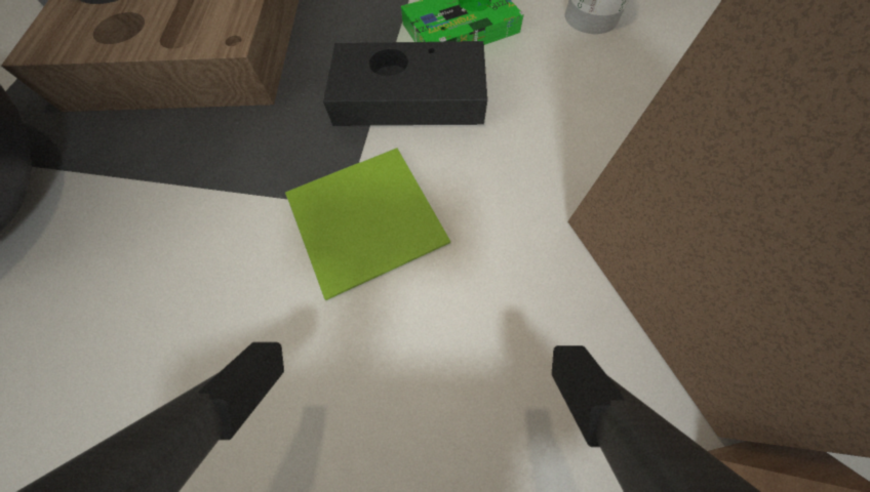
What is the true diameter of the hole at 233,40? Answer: ~1 cm.
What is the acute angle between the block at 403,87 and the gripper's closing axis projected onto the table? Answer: ~0 degrees.
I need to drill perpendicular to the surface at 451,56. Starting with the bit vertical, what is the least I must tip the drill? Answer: ~0 degrees.
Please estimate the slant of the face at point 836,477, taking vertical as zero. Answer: ~0 degrees.
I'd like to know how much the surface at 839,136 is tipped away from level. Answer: ~90 degrees.
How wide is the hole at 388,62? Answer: ~3 cm.
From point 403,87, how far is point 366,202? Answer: ~8 cm.
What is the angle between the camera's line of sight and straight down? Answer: ~24 degrees.
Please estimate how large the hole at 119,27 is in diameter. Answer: ~3 cm.
